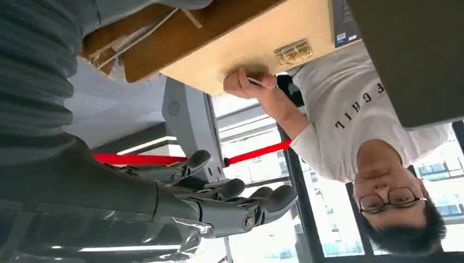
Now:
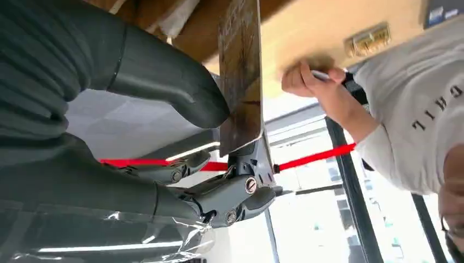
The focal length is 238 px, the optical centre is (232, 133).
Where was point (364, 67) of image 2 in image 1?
[300, 71]
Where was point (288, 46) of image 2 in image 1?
[226, 53]
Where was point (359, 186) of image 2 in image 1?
[303, 178]
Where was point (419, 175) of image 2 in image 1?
[340, 167]
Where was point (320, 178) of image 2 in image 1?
[270, 172]
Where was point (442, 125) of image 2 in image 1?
[356, 125]
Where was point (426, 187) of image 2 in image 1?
[345, 177]
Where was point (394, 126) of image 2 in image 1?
[322, 125]
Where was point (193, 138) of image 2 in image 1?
[146, 132]
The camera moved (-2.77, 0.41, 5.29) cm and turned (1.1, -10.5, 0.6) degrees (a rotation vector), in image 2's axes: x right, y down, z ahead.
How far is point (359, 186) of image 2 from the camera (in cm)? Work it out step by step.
Match in image 1: (303, 178)
Lens distortion: small
Without the rotation = (303, 178) rotated by (-1.1, 10.5, -0.6) degrees = (355, 185)
Shift in x = 355 - 359 = -4 px, too small to triangulate
Depth ≈ 310.4 cm
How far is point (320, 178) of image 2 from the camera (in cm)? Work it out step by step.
Match in image 1: (270, 172)
Lens distortion: small
Without the rotation = (270, 172) rotated by (-1.1, 10.5, -0.6) degrees = (317, 178)
Shift in x = 317 - 320 = -3 px, too small to triangulate
Depth ≈ 357.4 cm
